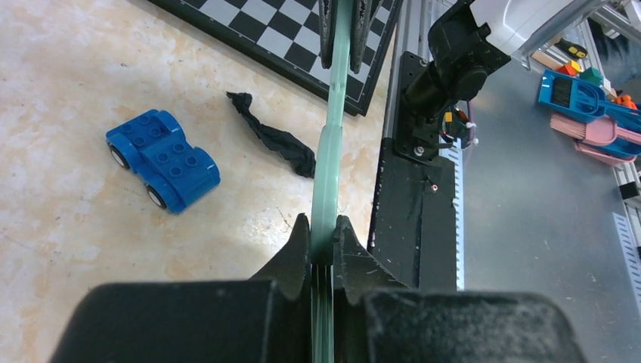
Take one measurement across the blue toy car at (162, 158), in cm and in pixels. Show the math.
Actual size ≈ 9.7 cm
Opposite edges: (128, 121), (199, 197)
Apparent size = sqrt((199 - 128)^2 + (197 - 121)^2) = 104 px
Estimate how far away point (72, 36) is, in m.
0.322
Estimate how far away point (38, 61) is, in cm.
30.1
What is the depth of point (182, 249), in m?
0.287
